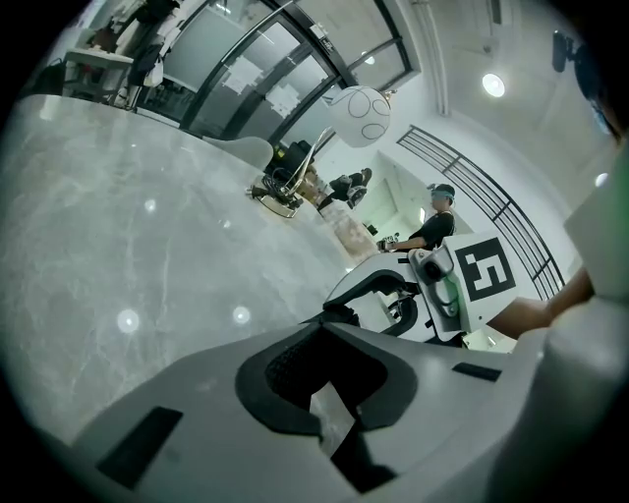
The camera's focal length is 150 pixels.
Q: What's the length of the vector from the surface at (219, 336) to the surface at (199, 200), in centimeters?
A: 19.9 cm.
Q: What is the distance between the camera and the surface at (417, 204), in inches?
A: 154.3 in.
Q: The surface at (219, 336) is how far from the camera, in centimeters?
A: 11.1 cm.
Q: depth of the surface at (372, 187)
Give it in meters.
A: 4.254 m.
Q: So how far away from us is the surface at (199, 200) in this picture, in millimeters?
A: 189 mm.
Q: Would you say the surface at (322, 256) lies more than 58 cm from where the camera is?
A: No.
